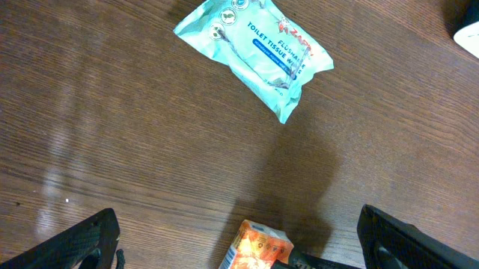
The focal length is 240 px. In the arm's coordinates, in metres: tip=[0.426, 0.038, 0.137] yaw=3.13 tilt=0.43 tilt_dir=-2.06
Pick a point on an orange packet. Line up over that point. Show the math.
Orange packet: at (262, 245)
Going straight down, the gripper lands at: (208, 157)
Gap right in the image ~ 0.049 m
Gap up in the image ~ -0.083 m
Image right, in the arm's axes = (cos(yaw), sin(yaw)) = (cos(3.13), sin(3.13)) = (-1.000, 0.012)
Image up, in the arm's axes = (-sin(yaw), cos(yaw)) = (-0.012, -1.000)
Move = gap right * image right + gap up * image up = 0.049 * (-1.000, 0.012) + (-0.083) * (-0.012, -1.000) = (-0.048, 0.084) m
Goal = tip + move = (0.426, 0.038) + (-0.048, 0.084) = (0.378, 0.122) m
Distance to move = sqrt((-0.048)**2 + 0.084**2) = 0.097 m
Lined up before moving (within 0.02 m)? 0.097 >= 0.02, so no
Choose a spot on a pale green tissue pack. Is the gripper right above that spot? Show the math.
Pale green tissue pack: at (240, 31)
Going straight down, the gripper lands at: (208, 157)
Gap right in the image ~ 0.022 m
Gap up in the image ~ 0.110 m
Image right, in the arm's axes = (cos(yaw), sin(yaw)) = (cos(3.13), sin(3.13)) = (-1.000, 0.012)
Image up, in the arm's axes = (-sin(yaw), cos(yaw)) = (-0.012, -1.000)
Move = gap right * image right + gap up * image up = 0.022 * (-1.000, 0.012) + 0.110 * (-0.012, -1.000) = (-0.023, -0.110) m
Goal = tip + move = (0.426, 0.038) + (-0.023, -0.110) = (0.403, -0.072) m
Distance to move = sqrt((-0.023)**2 + (-0.110)**2) = 0.112 m
Lined up (within 0.02 m)? 0.112 >= 0.02, so no
